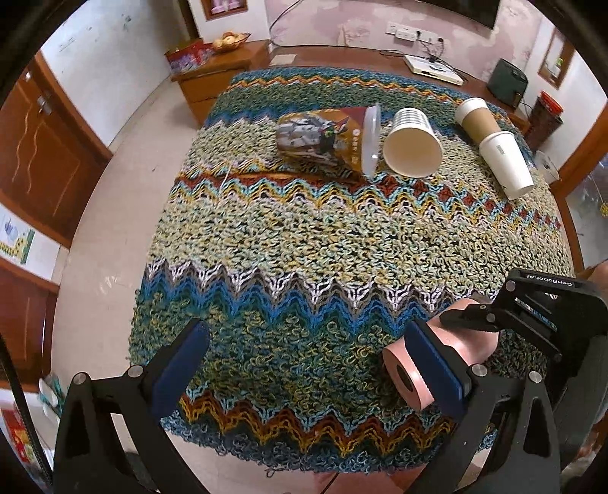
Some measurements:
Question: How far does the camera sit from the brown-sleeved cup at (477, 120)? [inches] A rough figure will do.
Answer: 9 in

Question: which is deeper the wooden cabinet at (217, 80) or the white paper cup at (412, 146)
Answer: the wooden cabinet

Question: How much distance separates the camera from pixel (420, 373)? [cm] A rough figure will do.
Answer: 9 cm

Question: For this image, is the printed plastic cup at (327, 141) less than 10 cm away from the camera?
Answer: no

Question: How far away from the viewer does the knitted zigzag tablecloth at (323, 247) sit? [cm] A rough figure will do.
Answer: 23 cm

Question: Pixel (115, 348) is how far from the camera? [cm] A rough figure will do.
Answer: 82 cm

